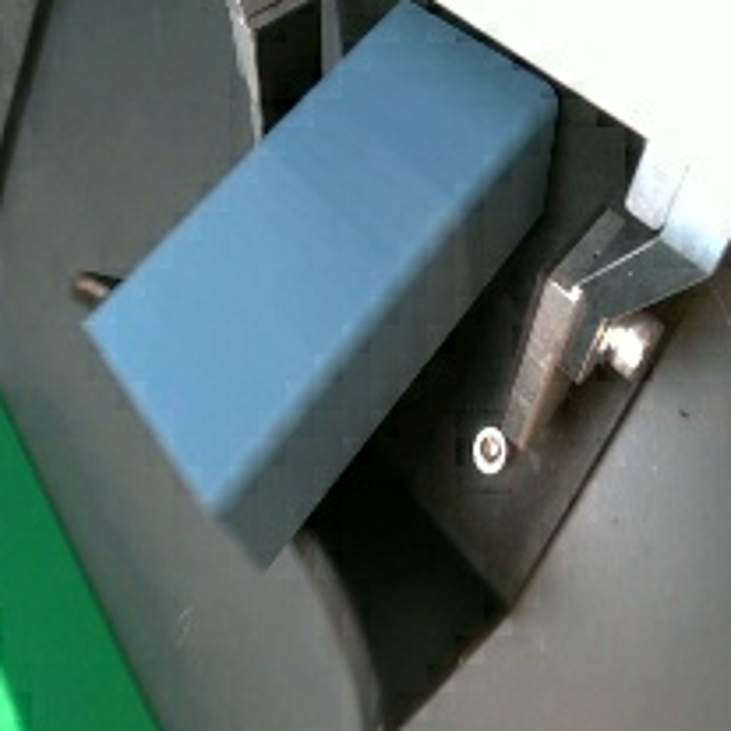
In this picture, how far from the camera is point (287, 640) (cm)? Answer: 20.1cm
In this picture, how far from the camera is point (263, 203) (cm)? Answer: 12.3cm
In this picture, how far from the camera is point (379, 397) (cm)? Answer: 12.2cm
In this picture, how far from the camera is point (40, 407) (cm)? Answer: 29.7cm
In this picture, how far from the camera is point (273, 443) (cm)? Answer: 10.1cm
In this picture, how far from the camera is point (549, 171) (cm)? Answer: 14.6cm
